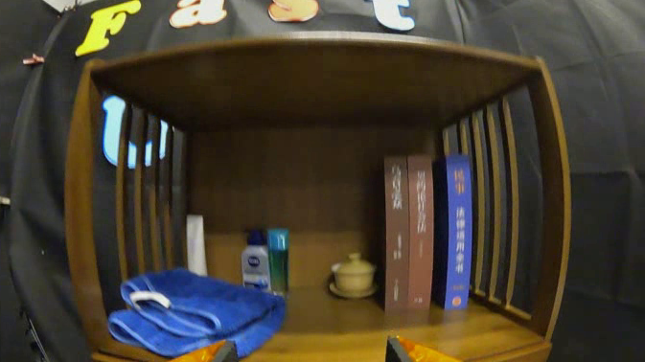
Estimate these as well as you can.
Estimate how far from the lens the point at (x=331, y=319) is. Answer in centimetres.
40.4 centimetres
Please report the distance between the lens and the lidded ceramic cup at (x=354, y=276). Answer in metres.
0.491 metres
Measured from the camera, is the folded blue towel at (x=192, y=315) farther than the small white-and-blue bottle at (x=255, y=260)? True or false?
false
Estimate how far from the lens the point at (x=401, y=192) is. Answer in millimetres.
449 millimetres
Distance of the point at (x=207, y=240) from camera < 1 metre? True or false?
true
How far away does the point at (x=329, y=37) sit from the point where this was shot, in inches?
11.2 inches
